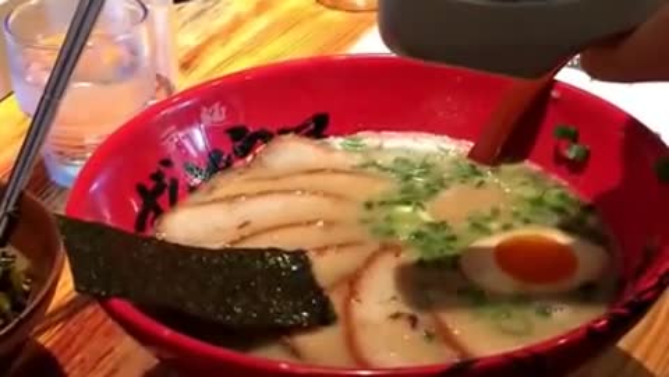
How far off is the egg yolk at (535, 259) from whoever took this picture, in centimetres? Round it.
I'd say 68 cm.
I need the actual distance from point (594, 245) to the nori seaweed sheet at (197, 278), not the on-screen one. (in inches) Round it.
6 in
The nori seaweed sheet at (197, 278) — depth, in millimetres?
Approximately 642 mm.
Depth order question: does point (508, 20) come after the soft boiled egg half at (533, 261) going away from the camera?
no
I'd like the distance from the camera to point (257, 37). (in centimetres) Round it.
Close to 92 cm.
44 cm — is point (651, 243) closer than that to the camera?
no
